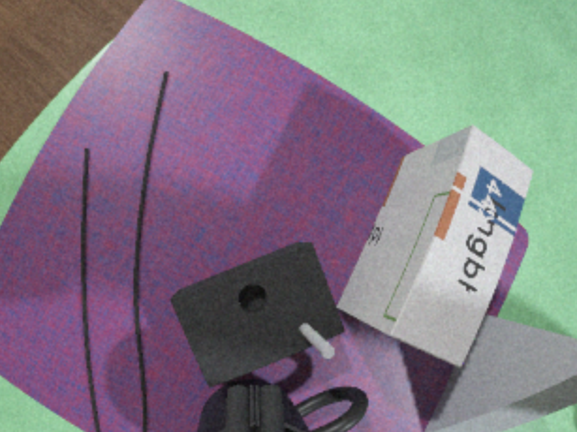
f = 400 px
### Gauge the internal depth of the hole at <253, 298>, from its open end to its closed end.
12 mm

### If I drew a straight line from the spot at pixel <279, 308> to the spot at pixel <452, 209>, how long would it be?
105 mm

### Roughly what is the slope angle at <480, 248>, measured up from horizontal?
0°

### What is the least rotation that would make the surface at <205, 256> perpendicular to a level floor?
90°

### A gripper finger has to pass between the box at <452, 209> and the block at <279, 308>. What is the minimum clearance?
10 mm

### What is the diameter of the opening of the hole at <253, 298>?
16 mm

